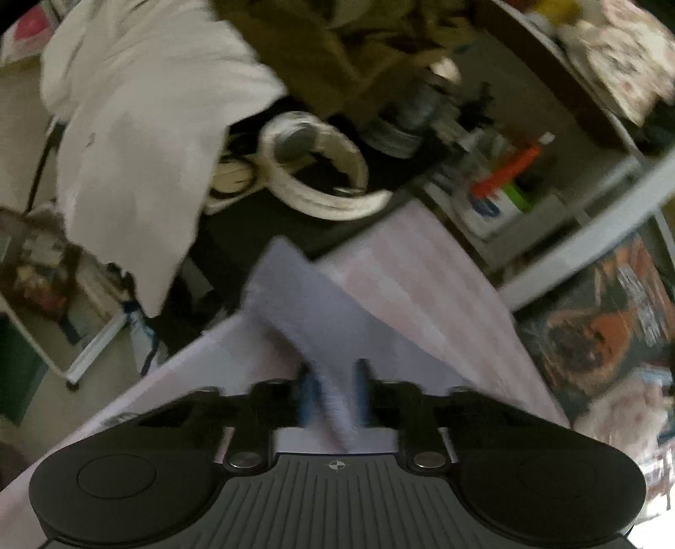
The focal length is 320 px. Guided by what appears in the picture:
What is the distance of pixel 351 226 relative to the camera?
22.3cm

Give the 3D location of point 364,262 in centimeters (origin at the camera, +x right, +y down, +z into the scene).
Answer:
(2.0, -2.3, 24.8)

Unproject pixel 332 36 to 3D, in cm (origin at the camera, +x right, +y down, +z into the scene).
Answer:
(-0.5, -18.4, 17.3)

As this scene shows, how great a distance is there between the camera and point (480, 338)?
0.303m

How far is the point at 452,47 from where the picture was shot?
0.238 meters

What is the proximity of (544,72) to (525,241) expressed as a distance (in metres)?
0.356

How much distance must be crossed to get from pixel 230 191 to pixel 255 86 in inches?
2.89

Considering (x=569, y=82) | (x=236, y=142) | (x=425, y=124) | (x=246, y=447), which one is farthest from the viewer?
(x=569, y=82)

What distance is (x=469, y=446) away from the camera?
0.204 feet

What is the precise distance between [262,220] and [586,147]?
2.051 ft

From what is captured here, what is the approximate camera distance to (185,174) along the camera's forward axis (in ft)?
0.497

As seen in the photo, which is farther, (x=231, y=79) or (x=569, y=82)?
(x=569, y=82)

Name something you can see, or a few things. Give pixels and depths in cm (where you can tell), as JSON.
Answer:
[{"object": "pink checked cloth", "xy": [422, 287], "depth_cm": 28.1}, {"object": "lavender cuff", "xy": [304, 304]}, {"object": "white garment", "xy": [139, 139], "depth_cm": 13.9}]

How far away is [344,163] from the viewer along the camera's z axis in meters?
0.210

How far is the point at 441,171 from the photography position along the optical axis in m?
0.448

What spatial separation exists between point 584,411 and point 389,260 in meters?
0.409

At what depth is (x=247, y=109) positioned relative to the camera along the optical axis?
0.169 metres

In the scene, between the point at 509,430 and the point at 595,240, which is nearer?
the point at 509,430
